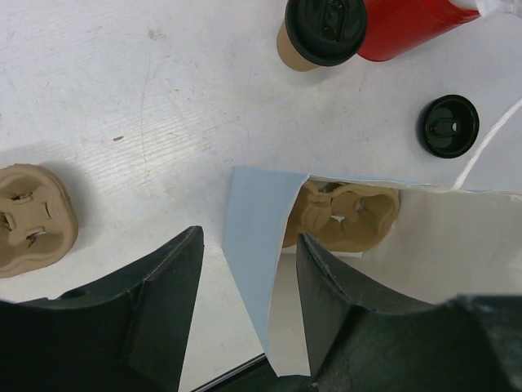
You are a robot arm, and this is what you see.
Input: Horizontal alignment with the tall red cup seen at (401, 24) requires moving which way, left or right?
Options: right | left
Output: right
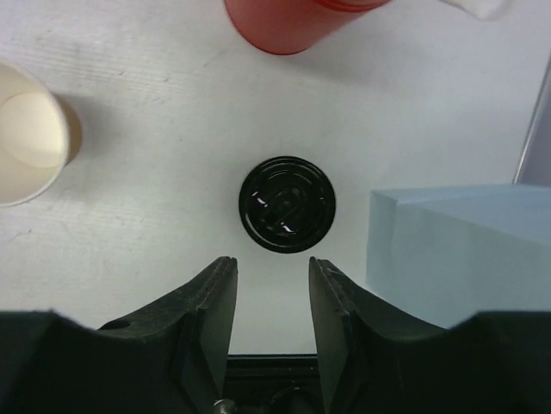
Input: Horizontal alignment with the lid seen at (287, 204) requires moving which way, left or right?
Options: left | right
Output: right
